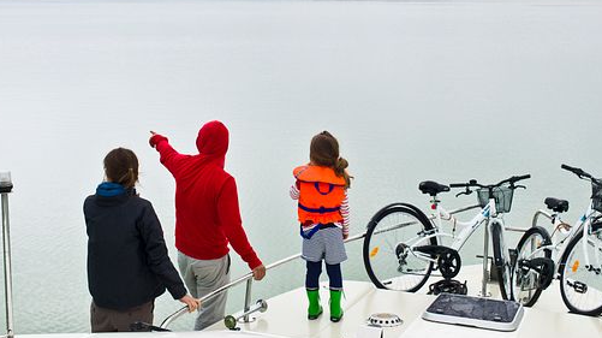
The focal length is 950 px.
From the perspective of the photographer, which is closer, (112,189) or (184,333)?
(184,333)

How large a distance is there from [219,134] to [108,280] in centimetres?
106

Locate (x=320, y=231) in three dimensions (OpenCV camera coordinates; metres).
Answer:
(0.11, 0.37, 5.63)

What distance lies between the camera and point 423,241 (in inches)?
262

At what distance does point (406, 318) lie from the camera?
6044 millimetres

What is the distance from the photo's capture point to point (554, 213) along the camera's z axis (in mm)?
6929

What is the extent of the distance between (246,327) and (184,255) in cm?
71

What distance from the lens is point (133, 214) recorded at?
4.49 meters

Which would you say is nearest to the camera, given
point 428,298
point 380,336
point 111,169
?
point 380,336

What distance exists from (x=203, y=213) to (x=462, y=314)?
1766 millimetres

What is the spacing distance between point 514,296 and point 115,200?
10.2 feet

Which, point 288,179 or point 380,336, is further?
point 288,179

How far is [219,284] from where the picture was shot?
5.52 meters

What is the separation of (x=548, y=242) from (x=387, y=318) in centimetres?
124

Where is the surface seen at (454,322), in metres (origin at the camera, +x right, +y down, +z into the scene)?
(0.93, 0.93, 5.77)

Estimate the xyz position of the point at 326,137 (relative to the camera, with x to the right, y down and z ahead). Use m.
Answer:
(0.14, -0.18, 5.37)

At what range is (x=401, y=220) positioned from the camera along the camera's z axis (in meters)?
6.70

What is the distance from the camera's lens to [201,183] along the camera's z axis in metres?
5.25

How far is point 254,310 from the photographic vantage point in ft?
19.3

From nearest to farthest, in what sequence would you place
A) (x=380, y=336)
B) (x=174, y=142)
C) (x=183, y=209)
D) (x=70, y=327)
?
(x=380, y=336)
(x=183, y=209)
(x=70, y=327)
(x=174, y=142)

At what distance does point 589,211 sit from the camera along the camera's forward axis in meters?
6.04

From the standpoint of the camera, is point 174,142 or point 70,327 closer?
point 70,327

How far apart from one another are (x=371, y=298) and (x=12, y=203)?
275 inches
